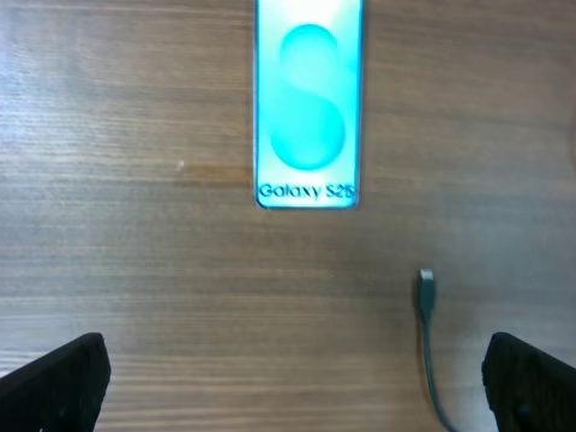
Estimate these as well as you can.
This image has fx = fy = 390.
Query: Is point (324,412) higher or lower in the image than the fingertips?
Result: Lower.
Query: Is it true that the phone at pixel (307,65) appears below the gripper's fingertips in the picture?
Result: No.
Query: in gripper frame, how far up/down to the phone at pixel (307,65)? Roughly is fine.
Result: 2 in up.
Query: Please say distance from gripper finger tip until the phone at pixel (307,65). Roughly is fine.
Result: 8 in.
